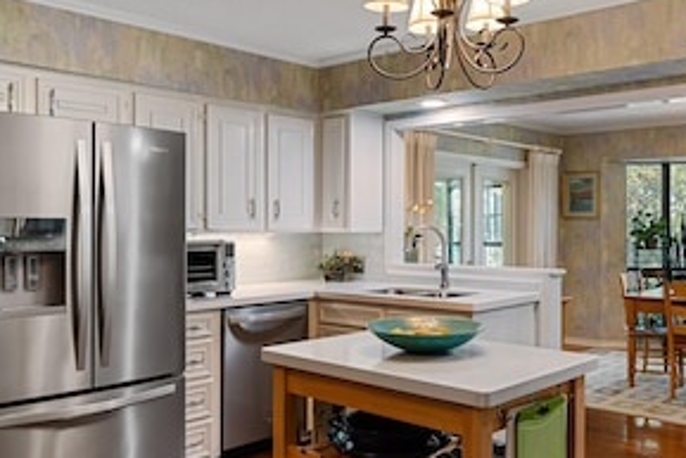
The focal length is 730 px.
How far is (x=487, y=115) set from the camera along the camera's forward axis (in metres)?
4.55

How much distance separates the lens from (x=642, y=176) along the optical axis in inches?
291

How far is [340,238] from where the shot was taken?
5.36 m

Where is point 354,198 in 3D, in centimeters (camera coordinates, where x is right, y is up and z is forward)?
(10, 21, 500)

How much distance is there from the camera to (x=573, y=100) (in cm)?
407

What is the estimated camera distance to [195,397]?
3.99 m

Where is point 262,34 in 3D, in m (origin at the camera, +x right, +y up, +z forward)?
(-0.45, 1.15, 4.38)

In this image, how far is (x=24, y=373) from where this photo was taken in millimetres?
3167

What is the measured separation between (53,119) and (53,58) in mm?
774

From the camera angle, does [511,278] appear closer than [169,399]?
No

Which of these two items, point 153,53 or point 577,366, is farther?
point 153,53

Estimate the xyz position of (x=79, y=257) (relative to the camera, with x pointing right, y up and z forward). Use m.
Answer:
(-1.10, -0.12, 3.27)

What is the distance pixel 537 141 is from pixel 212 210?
4.10 m

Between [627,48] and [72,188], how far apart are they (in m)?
2.60

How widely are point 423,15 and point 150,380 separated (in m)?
2.17

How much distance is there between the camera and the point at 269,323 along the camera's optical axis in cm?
434

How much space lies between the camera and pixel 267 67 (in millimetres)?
4780

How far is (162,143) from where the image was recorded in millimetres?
3554

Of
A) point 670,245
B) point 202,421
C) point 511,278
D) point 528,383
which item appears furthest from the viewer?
point 670,245

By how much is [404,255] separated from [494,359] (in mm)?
3151

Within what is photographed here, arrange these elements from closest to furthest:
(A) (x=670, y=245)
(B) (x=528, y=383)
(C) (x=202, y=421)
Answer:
(B) (x=528, y=383) → (C) (x=202, y=421) → (A) (x=670, y=245)

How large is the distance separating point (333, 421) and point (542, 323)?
7.76 feet
